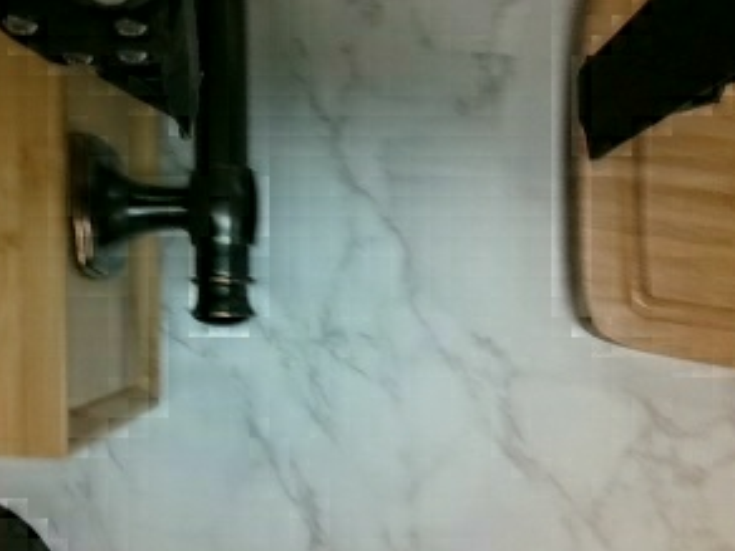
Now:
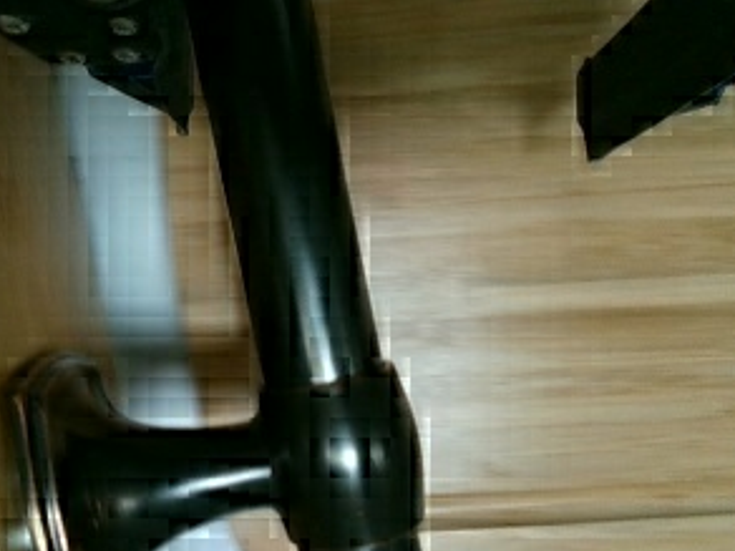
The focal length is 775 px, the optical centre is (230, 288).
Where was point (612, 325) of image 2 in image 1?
out of view
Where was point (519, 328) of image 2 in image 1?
out of view
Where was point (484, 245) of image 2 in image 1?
out of view
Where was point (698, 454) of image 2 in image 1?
out of view
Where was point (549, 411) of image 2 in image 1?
out of view
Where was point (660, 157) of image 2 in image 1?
out of view
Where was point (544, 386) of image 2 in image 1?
out of view
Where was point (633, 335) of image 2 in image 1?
out of view
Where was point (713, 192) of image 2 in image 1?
out of view
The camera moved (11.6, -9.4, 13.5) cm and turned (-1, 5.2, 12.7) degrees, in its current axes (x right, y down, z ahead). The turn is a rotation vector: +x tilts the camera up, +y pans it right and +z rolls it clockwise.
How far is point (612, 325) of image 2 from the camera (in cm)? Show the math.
Match in image 1: out of view, so can't triangulate
Estimated depth ≈ 20.2 cm
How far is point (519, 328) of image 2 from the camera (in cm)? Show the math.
Match in image 1: out of view, so can't triangulate
Estimated depth ≈ 20.3 cm
